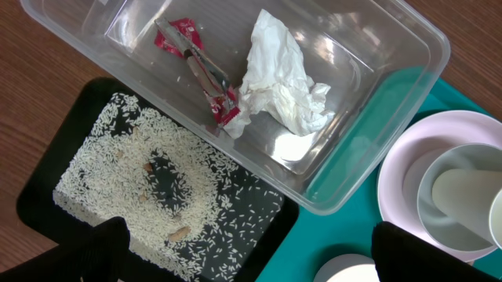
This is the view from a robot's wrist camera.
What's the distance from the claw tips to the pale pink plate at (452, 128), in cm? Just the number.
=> 33.1
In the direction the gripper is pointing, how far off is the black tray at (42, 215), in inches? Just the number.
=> 6.6
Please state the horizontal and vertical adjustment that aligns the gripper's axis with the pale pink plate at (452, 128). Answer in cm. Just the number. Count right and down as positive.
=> 24.6, 5.0
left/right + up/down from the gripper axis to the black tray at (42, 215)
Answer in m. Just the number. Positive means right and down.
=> -0.259, 0.148
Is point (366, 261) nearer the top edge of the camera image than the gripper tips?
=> no
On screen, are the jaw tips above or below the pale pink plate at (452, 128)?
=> below
